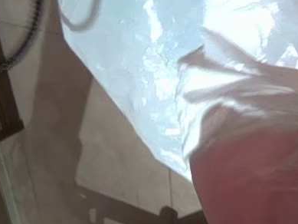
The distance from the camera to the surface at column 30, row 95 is 90.9 centimetres.
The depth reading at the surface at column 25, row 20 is 87.4 centimetres.
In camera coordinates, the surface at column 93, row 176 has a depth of 90.0 centimetres.
